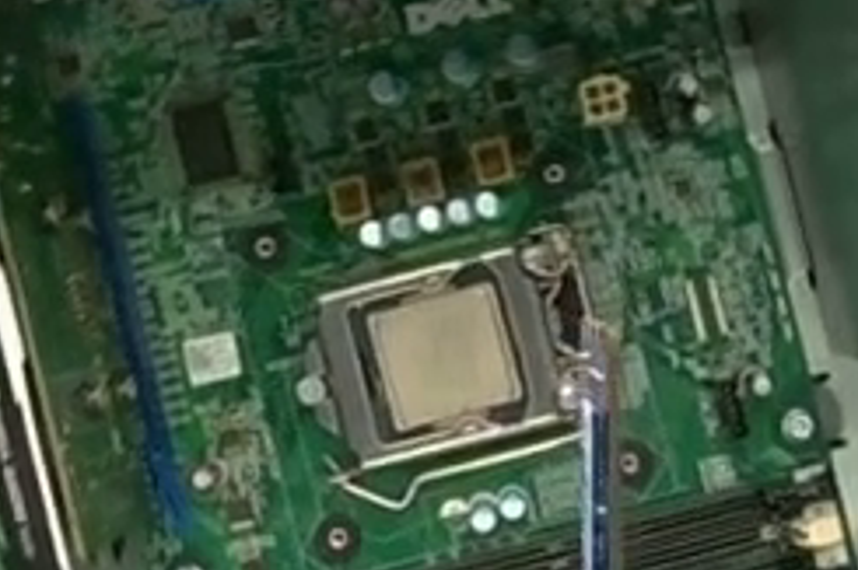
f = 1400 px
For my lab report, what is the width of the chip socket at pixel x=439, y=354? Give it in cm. 5.6
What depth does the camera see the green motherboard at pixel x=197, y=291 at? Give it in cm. 34.7
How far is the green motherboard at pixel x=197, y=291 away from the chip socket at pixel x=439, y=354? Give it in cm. 6.3
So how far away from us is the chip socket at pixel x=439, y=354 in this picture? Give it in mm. 341
